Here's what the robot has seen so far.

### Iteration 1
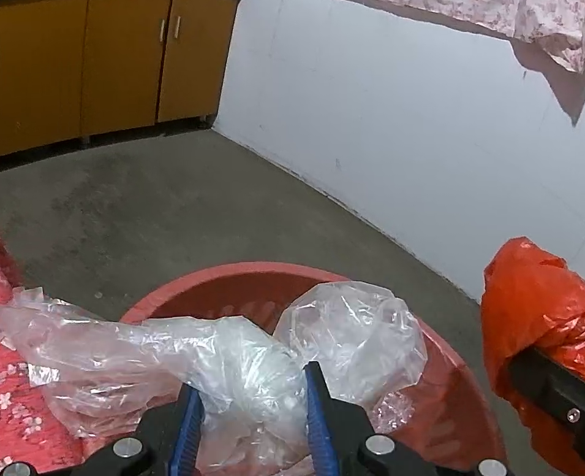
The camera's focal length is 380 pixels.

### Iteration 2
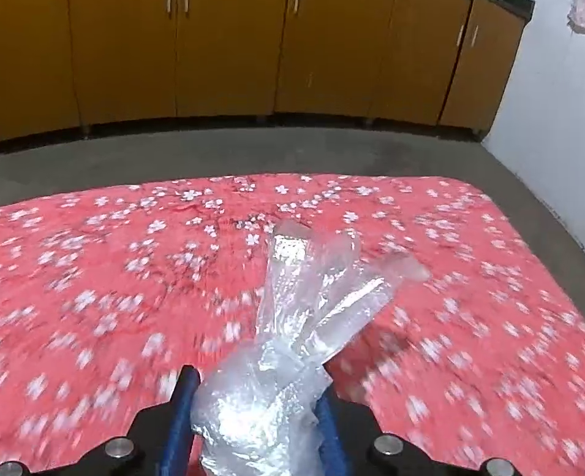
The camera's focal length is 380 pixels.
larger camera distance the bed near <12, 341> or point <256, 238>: point <256, 238>
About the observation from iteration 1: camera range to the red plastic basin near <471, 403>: 246 millimetres
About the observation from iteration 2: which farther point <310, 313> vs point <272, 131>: point <272, 131>
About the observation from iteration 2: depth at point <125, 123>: 1381 millimetres
